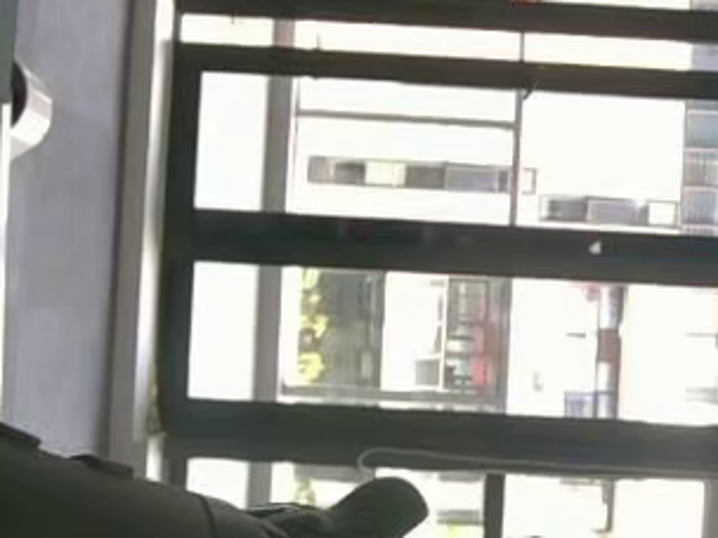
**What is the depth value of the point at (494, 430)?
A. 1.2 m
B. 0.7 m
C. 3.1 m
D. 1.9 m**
C

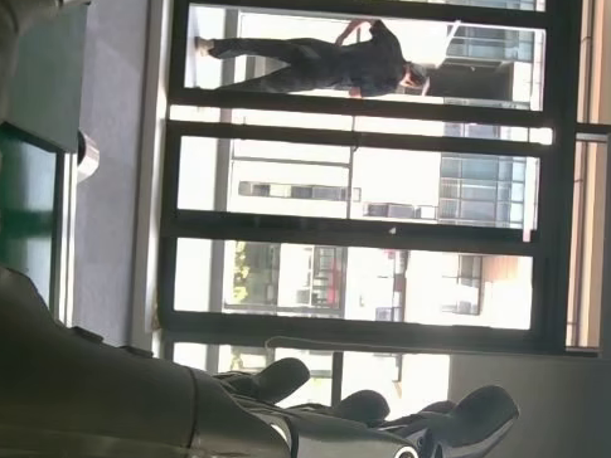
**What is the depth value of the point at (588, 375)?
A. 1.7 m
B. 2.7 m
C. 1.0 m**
B

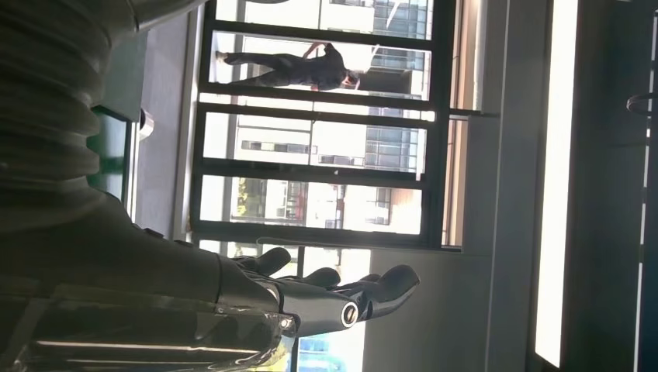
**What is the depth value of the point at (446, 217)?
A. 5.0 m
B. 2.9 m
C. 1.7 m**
B

